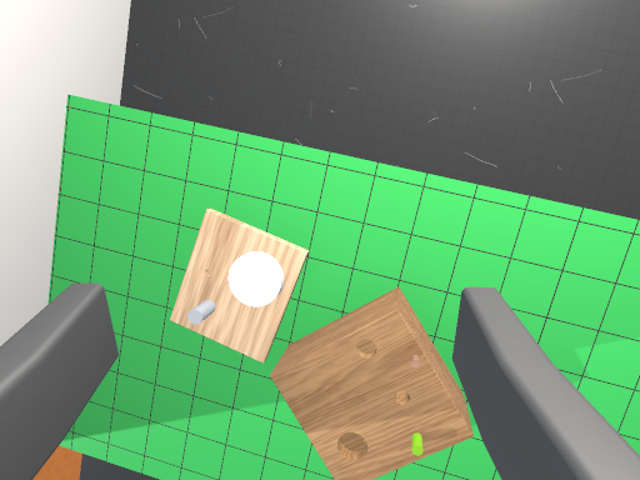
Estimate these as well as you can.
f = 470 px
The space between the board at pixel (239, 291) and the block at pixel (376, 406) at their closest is 0.6in.
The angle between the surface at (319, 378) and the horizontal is 0°.
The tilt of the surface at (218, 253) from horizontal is 0°.
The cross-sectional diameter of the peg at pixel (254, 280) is 2.0in.
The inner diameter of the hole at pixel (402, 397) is 0.5in.
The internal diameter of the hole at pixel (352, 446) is 1.0in.
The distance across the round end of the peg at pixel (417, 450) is 0.3in.
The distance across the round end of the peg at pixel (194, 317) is 0.6in.
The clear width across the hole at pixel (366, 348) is 0.6in.
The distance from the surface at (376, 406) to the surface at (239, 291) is 6.3in.
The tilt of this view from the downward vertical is 14°.
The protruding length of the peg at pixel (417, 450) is 0.7in.
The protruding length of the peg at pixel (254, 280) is 0.4in.
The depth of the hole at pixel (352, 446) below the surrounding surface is 0.5in.
